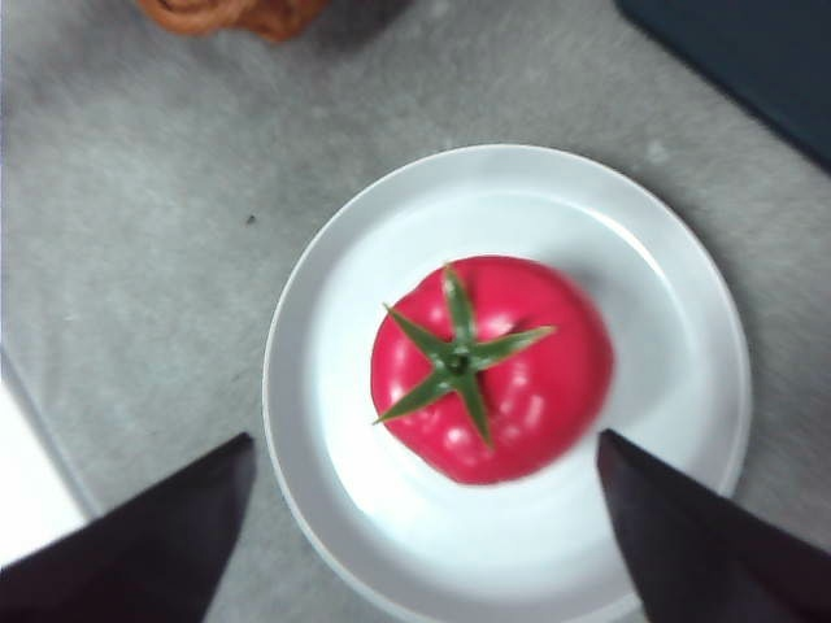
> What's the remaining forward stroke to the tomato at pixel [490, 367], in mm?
58 millimeters.
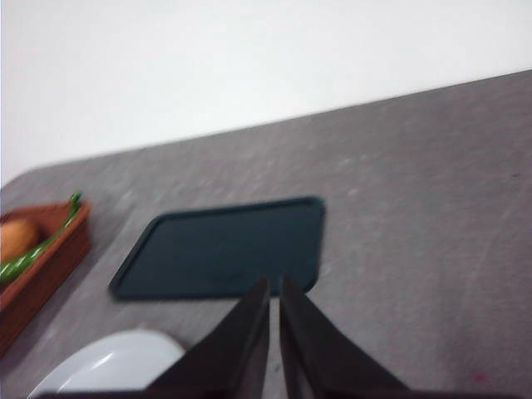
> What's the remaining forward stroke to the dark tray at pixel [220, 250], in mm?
314 millimeters.
